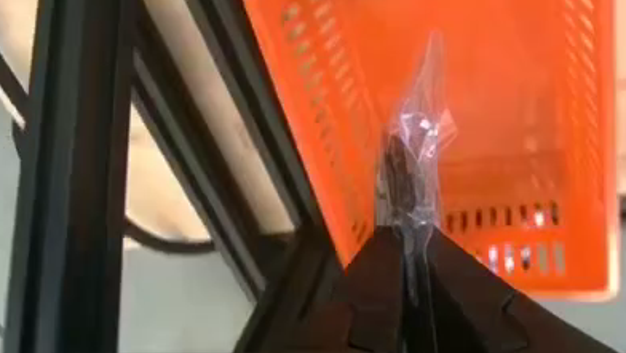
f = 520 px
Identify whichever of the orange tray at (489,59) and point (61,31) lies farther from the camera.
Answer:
The orange tray at (489,59)
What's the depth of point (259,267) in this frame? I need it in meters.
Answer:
Approx. 0.315 m
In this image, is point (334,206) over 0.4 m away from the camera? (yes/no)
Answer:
No
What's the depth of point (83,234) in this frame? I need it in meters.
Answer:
Approx. 0.145 m
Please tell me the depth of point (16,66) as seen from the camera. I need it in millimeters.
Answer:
Approx. 295 mm
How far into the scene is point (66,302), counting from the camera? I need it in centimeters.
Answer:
Approx. 14.1 cm
